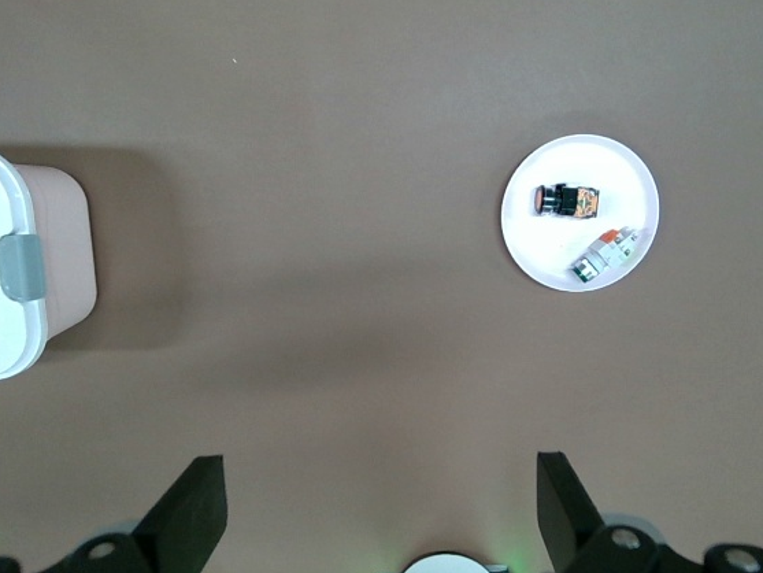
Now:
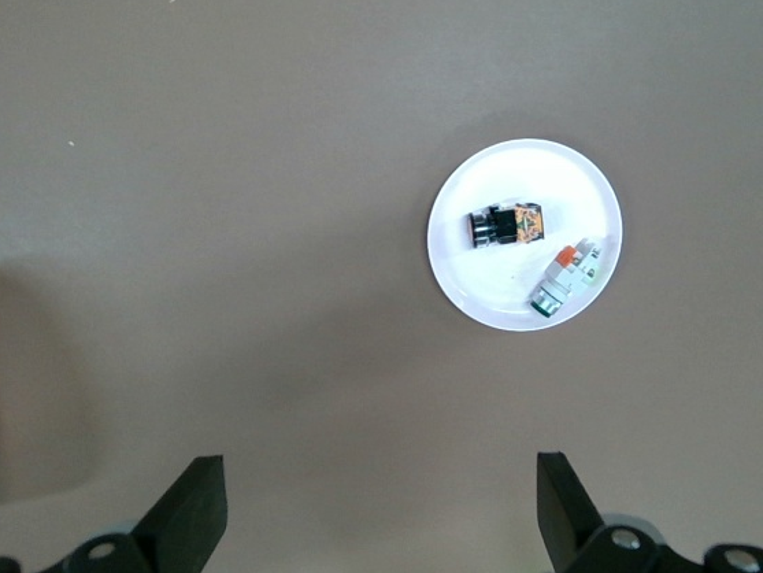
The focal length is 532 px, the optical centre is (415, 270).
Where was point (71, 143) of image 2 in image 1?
[234, 60]
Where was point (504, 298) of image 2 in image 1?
[552, 262]
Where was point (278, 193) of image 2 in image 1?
[390, 137]
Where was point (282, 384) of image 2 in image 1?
[353, 296]
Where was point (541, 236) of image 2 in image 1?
[594, 215]
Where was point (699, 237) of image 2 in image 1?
[715, 246]
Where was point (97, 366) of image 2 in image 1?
[203, 248]
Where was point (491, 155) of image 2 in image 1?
[567, 143]
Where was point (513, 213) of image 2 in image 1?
[576, 191]
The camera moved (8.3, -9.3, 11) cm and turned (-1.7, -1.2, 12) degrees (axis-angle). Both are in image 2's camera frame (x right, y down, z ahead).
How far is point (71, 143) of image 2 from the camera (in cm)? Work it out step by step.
Same point in image 1: (234, 60)
Lens distortion: small
With the camera's turn undone = (234, 60) rotated by (1.7, 1.2, -12) degrees = (203, 85)
Parallax in x = 203 - 71 = 132 px
Pixels from centre = 203 - 415 = -212 px
Depth = (focal length · move right - pixels from centre · move ahead) / parallax = (532 · 8.3 - (-212) · 11) / 132 = (4415.6 - (-2332)) / 132 = 6747.6 / 132 = 51.1 cm
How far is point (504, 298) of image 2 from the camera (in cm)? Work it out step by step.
Same point in image 1: (552, 262)
Lens distortion: small
With the camera's turn undone = (552, 262) rotated by (1.7, 1.2, -12) degrees = (558, 217)
Parallax in y = 217 - 298 = -81 px
Pixels from centre = 217 - 270 = -53 px
Depth = (focal length · move down - pixels from centre · move ahead) / parallax = (532 · (-9.3) - (-53) · 11) / (-81) = (-4947.6 - (-583)) / (-81) = -4364.6 / (-81) = 53.9 cm
